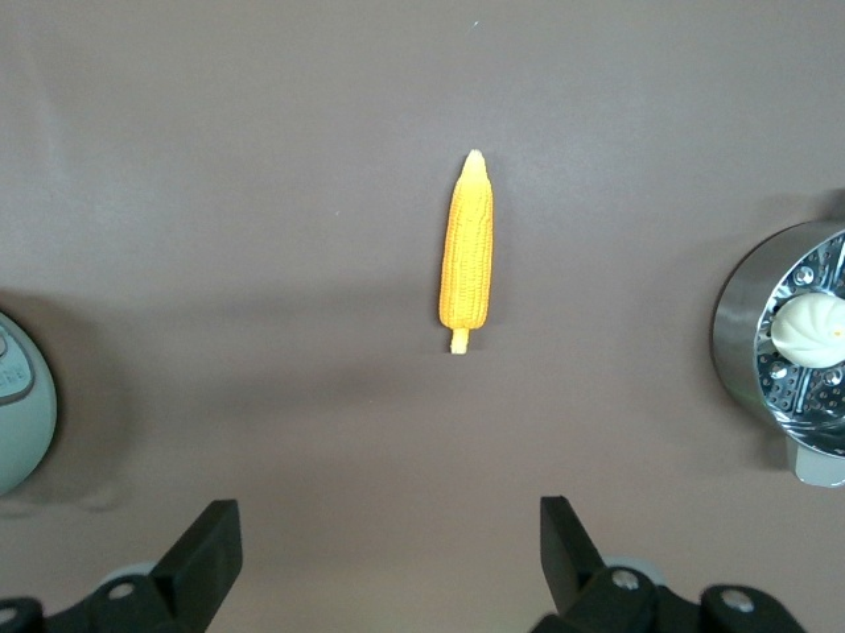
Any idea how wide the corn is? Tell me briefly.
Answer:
0.047 m wide.
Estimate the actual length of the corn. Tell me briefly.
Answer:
Roughly 0.209 m.
